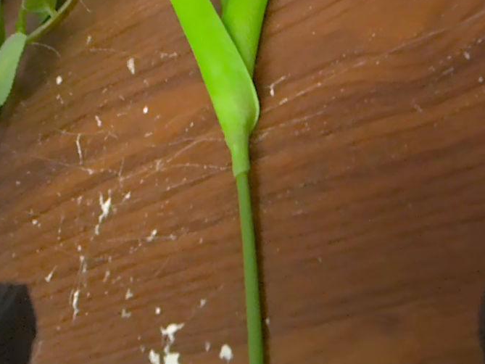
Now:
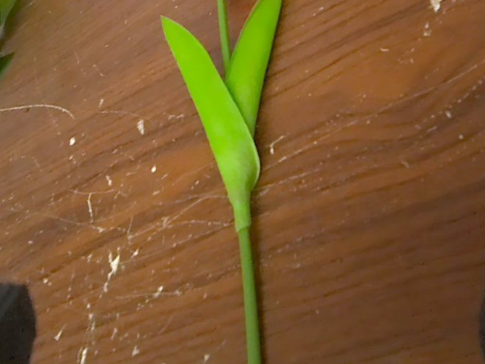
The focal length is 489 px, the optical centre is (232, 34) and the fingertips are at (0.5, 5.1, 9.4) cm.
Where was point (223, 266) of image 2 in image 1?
[219, 210]
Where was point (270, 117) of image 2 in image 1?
[270, 56]
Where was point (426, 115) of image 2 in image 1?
[442, 56]
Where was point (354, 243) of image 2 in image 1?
[360, 190]
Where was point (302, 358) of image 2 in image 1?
[304, 306]
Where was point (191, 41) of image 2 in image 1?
out of view
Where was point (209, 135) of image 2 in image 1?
[205, 75]
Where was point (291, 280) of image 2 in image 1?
[292, 226]
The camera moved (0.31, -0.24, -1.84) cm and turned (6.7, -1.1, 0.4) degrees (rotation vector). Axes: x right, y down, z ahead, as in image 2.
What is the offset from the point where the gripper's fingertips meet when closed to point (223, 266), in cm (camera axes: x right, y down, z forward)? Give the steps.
Same point in image 1: (219, 210)
Lens distortion: small, but non-square pixels can throw off triangulation
Depth ≈ 20.5 cm
Right of the camera ≈ -0.4 cm
Down from the camera ≈ 9.1 cm
From the fingertips = (right, down, depth) - fingertips = (-0.4, 9.1, 20.5) - (0.5, 5.1, 9.4) = (-0.9, 4.0, 11.1) cm
Would closing now pinch that exact spot? no
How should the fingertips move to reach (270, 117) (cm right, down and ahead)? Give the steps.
Same point in image 1: (270, 56)
Lens distortion: small
With the camera's turn undone = (270, 56) rotated by (-6.7, 1.1, -0.4) degrees = (280, 114)
Disparity in x = 280 - 270 = 10 px
Pixels from centre = 280 - 232 = 48 px
Depth = (focal length · move right - pixels from centre · move ahead) / disparity = (489 · 0.31 - 48 · (-1.84)) / 10 = (151.59 - (-88.32)) / 10 = 239.91 / 10 = 24.0 cm
Right of the camera ≈ 1.9 cm
Down from the camera ≈ 3.8 cm
From the fingertips = (right, down, depth) - fingertips = (1.9, 3.8, 24.0) - (0.5, 5.1, 9.4) = (1.4, -1.3, 14.6) cm
Would closing now pinch that exact spot? no
